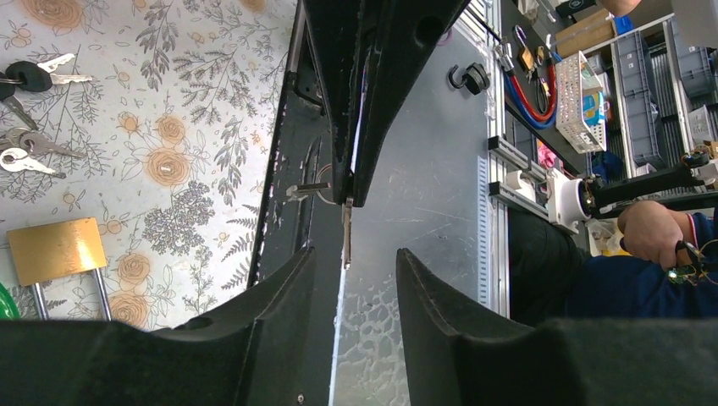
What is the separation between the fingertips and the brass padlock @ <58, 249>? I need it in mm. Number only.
285
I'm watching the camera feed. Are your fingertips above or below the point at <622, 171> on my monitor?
below
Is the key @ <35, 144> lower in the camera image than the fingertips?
no
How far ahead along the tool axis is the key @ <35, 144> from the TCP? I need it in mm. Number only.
153
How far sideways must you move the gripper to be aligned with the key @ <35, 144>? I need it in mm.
left by 271
